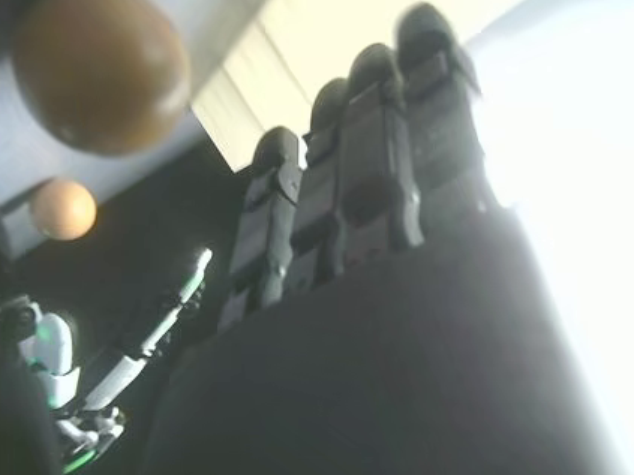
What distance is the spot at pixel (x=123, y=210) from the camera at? Around 0.850 m.
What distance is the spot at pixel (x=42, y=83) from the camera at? Around 0.106 m.
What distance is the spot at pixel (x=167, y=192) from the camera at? Around 0.870 m.
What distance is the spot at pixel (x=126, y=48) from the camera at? Around 0.107 m.
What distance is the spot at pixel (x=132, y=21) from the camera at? Around 0.109 m.
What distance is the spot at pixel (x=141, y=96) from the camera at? Around 0.113 m.
